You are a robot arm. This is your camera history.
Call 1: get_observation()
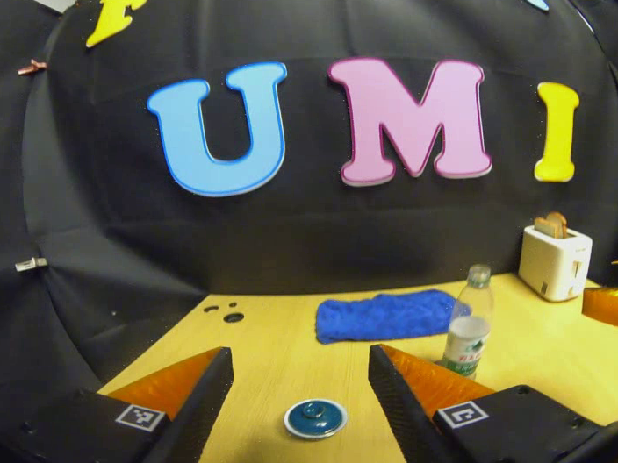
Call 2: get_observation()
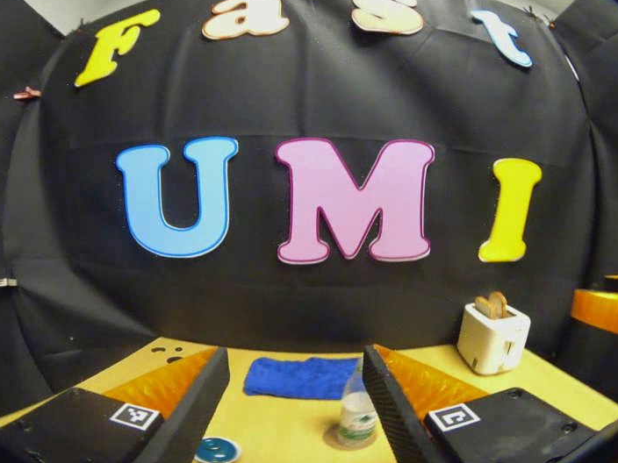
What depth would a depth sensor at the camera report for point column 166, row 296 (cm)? 67.8
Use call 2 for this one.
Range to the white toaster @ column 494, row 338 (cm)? 46.8
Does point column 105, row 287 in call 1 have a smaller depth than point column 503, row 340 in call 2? no
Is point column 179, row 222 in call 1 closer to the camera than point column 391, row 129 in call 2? no
